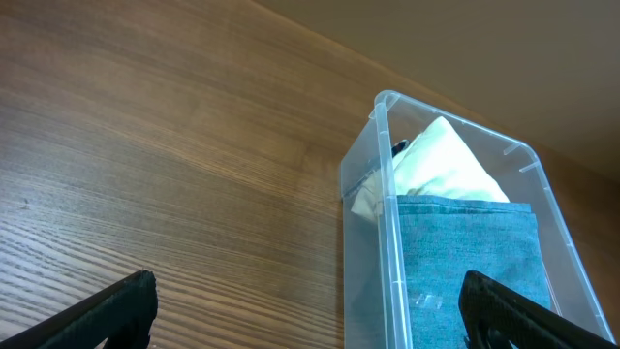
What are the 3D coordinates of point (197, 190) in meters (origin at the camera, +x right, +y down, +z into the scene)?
(-0.134, 0.018, 0.369)

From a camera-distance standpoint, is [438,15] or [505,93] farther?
[505,93]

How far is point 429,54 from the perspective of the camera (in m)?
0.622

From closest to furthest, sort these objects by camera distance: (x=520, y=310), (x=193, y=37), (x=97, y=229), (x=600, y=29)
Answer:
1. (x=520, y=310)
2. (x=97, y=229)
3. (x=193, y=37)
4. (x=600, y=29)

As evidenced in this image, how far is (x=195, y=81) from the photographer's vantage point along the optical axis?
0.446 metres

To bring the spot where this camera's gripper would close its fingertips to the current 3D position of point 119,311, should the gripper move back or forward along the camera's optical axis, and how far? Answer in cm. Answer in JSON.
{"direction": "back", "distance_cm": 1.8}

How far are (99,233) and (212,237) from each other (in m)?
0.109

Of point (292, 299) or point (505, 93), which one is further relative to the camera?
point (505, 93)

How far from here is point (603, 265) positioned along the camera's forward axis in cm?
62.7

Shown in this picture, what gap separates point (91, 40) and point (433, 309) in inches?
20.40

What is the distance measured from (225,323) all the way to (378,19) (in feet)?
1.811

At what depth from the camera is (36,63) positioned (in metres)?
0.367

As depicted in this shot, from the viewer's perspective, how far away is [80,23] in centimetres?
41.8

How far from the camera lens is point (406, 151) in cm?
37.1

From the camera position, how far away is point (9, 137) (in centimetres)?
31.8

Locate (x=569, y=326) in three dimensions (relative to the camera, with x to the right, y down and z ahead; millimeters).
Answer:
(52, 30, 63)

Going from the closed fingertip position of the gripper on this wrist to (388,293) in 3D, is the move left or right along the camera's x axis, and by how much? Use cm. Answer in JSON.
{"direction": "right", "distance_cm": 6.5}

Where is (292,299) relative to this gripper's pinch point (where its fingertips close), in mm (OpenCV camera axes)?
(-21, 105, 256)

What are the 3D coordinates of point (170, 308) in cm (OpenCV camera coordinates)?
(-13.7, 12.9, 30.2)

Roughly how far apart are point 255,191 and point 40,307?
0.228 m

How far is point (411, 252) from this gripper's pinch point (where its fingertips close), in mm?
226

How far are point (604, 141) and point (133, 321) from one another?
986mm

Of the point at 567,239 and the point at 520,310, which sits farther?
the point at 567,239

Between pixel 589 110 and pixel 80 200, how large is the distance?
3.002 ft

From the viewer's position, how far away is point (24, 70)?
1.173 feet

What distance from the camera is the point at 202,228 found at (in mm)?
351

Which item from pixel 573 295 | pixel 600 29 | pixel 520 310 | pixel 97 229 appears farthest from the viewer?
pixel 600 29
